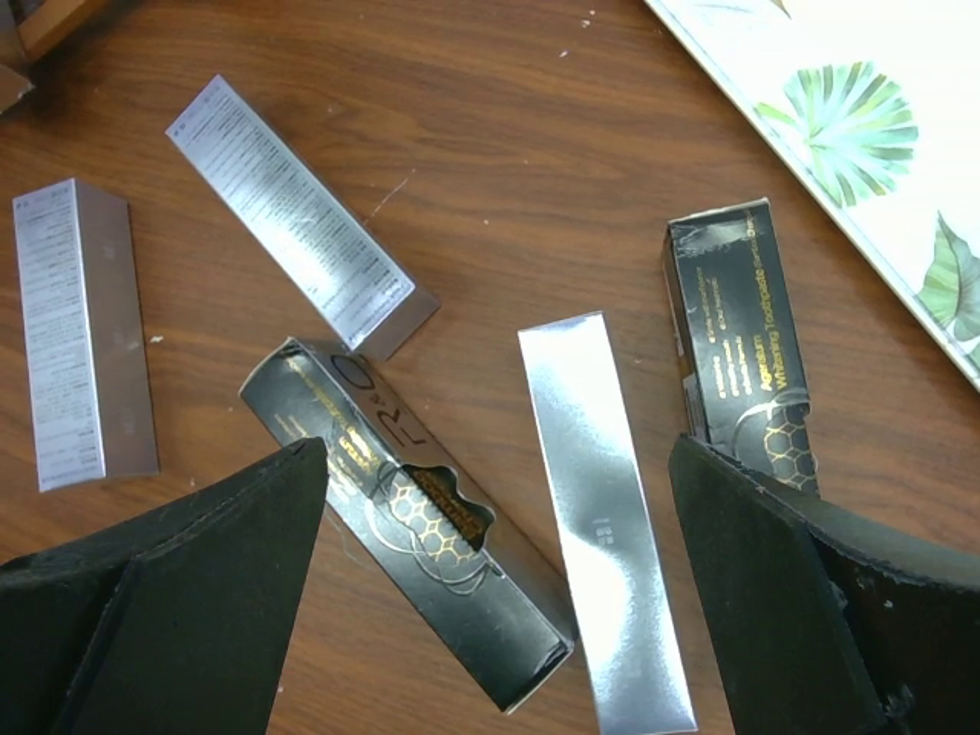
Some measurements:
The distance between the lens and the floral tray at (858, 123) is 272 millimeters.
In the real world, the longest dimension of the black carton at (406, 521) is about 183 millimeters.
The black carton at (406, 521) is roughly 57 millimeters across.
Edge to edge, the printed silver carton at (291, 215) spans 44 millimeters.
Out of the black carton at (406, 521) and the printed silver carton at (291, 215), closest to the camera is the black carton.
In real life, the printed silver carton at (291, 215) is about 173 millimeters long.
